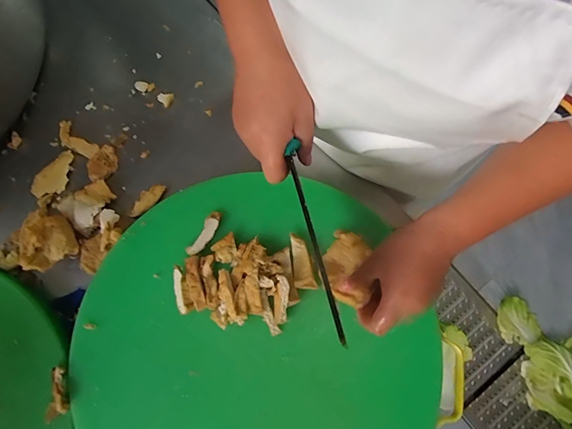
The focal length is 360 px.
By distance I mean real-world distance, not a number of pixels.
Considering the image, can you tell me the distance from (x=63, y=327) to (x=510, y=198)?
50.9 centimetres

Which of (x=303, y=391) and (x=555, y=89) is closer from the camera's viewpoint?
(x=555, y=89)

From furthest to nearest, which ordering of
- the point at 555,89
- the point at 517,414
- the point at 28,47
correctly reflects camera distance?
the point at 517,414 → the point at 28,47 → the point at 555,89

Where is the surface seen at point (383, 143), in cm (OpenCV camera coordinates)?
(8.6, -6.2, 32.0)

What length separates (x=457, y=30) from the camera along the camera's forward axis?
170 mm

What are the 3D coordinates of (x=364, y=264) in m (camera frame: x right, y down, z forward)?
(0.084, 0.053, 0.386)

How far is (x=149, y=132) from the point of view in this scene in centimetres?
52.3

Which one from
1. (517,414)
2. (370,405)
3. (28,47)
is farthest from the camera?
(517,414)

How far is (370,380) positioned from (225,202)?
264 mm

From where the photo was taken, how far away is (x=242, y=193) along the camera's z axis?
44.7cm

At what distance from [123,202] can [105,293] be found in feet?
0.42

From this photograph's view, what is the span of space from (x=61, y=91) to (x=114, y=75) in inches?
4.19

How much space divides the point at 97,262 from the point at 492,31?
46.7 centimetres

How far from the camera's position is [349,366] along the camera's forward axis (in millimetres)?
408

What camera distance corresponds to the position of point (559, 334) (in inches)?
48.42

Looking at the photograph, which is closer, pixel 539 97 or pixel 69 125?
pixel 539 97

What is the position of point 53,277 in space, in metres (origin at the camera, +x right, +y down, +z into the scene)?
(-0.309, 0.084, 0.483)

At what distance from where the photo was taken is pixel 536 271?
4.345 feet

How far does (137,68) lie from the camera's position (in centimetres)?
54.4

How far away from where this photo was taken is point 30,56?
1.670 ft

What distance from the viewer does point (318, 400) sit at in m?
0.40

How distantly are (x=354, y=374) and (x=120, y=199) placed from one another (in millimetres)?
372

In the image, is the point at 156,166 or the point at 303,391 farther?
the point at 156,166
